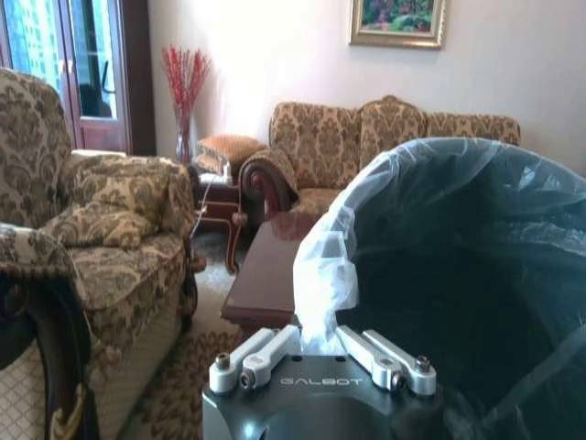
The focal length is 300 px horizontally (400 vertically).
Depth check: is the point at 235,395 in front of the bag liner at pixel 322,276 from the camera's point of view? yep
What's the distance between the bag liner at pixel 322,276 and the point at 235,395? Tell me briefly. Just about 0.07 m.
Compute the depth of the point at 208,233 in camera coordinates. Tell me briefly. 2.66 m, roughly.
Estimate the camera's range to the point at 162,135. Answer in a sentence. It's 2.85 m away.
